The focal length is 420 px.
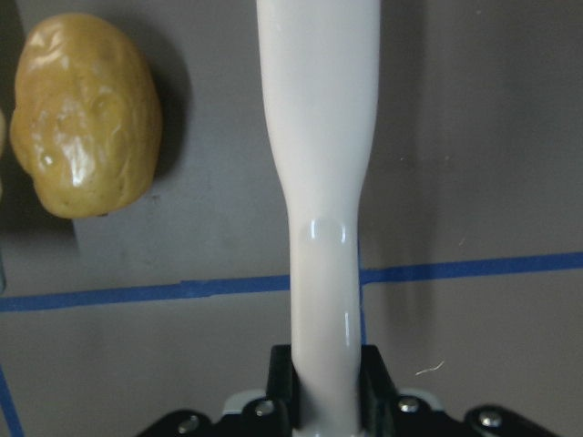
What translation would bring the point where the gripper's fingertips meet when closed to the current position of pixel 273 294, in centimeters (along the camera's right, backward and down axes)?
(-2.3, -9.1, -1.3)

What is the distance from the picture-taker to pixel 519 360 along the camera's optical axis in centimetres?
25.4

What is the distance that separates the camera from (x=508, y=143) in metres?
0.219

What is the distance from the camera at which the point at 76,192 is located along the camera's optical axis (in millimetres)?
188

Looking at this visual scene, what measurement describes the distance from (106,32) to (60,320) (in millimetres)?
179

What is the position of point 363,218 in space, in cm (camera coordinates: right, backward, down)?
(4.0, -23.5, -0.1)

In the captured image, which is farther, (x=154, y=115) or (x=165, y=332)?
(x=165, y=332)

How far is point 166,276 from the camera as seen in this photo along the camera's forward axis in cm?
25.2

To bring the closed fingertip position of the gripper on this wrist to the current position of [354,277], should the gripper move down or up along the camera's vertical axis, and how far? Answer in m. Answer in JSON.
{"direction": "up", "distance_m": 0.038}

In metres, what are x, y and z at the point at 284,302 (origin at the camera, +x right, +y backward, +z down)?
(-0.005, -0.253, 0.049)

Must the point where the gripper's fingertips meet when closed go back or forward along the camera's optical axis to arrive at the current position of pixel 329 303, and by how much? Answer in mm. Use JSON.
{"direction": "back", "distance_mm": 20}

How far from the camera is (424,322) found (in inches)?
9.89

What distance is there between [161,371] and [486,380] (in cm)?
20.4

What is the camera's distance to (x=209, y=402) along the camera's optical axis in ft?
0.907

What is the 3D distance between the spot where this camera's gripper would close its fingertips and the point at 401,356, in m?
0.115

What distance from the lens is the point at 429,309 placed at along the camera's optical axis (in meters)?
0.248

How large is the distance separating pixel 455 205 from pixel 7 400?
315 mm

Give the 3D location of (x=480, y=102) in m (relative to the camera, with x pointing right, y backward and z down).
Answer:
(0.095, -0.214, -0.060)

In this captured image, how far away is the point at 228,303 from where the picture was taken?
0.255 m

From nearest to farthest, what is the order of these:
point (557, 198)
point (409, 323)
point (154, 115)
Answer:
point (154, 115), point (557, 198), point (409, 323)

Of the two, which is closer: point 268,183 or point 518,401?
point 268,183

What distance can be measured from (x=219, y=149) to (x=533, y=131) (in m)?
0.164

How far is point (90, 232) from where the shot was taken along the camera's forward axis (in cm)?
24.7

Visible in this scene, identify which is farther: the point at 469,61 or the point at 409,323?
the point at 409,323

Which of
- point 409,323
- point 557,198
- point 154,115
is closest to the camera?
point 154,115

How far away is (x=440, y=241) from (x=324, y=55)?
14.0 centimetres

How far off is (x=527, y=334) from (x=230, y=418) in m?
0.207
